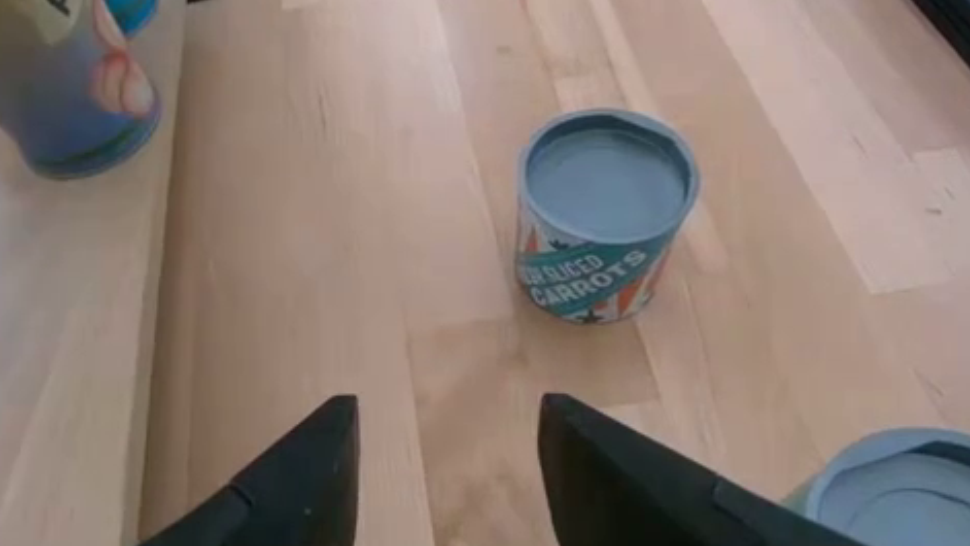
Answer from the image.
How far off are the gripper fingertips from the can at (606, 169)?
=> 178 mm
